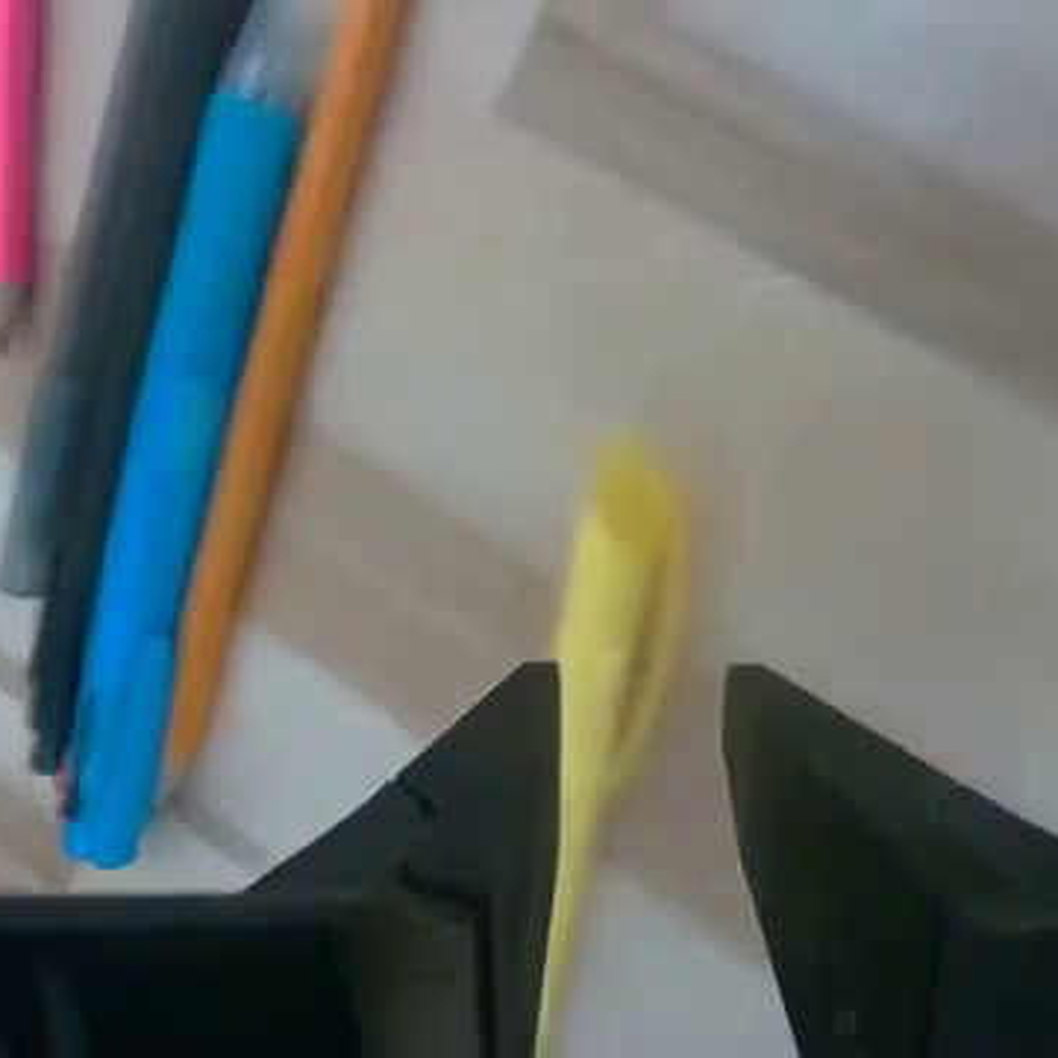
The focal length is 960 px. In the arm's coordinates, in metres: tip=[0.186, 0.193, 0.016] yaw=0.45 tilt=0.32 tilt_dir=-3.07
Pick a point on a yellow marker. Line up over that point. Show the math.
Yellow marker: pixel (612, 636)
Spot straight below the gripper: (693, 614)
Gap right in the picture ~ -0.011 m
Gap up in the picture ~ -0.002 m
Picture right, in the arm's axes = (cos(yaw), sin(yaw)) = (cos(0.45), sin(0.45)) = (0.900, 0.435)
Picture up, in the arm's axes = (-sin(yaw), cos(yaw)) = (-0.435, 0.900)
Move = gap right * picture right + gap up * picture up = -0.011 * (0.900, 0.435) + (-0.002) * (-0.435, 0.900) = (-0.009, -0.007) m
Goal = tip + move = (0.186, 0.193) + (-0.009, -0.007) = (0.177, 0.186) m
Length of the move = sqrt((-0.009)**2 + (-0.007)**2) = 0.011 m
Lined up before moving (within 0.02 m)? 0.011 < 0.02, so yes
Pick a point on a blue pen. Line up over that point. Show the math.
Blue pen: pixel (177, 468)
Spot straight below the gripper: (693, 614)
Gap right in the picture ~ -0.080 m
Gap up in the picture ~ 0.019 m
Picture right, in the arm's axes = (cos(yaw), sin(yaw)) = (cos(0.45), sin(0.45)) = (0.900, 0.435)
Picture up, in the arm's axes = (-sin(yaw), cos(yaw)) = (-0.435, 0.900)
Move = gap right * picture right + gap up * picture up = -0.080 * (0.900, 0.435) + 0.019 * (-0.435, 0.900) = (-0.080, -0.018) m
Goal = tip + move = (0.186, 0.193) + (-0.080, -0.018) = (0.106, 0.175) m
Length of the move = sqrt((-0.080)**2 + (-0.018)**2) = 0.082 m
Lined up before moving (within 0.02 m)? 0.082 >= 0.02, so no
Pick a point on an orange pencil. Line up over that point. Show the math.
Orange pencil: pixel (292, 336)
Spot straight below the gripper: (693, 614)
Gap right in the picture ~ -0.062 m
Gap up in the picture ~ 0.039 m
Picture right, in the arm's axes = (cos(yaw), sin(yaw)) = (cos(0.45), sin(0.45)) = (0.900, 0.435)
Picture up, in the arm's axes = (-sin(yaw), cos(yaw)) = (-0.435, 0.900)
Move = gap right * picture right + gap up * picture up = -0.062 * (0.900, 0.435) + 0.039 * (-0.435, 0.900) = (-0.073, 0.008) m
Goal = tip + move = (0.186, 0.193) + (-0.073, 0.008) = (0.113, 0.201) m
Length of the move = sqrt((-0.073)**2 + 0.008**2) = 0.073 m
Lined up before moving (within 0.02 m)? 0.073 >= 0.02, so no
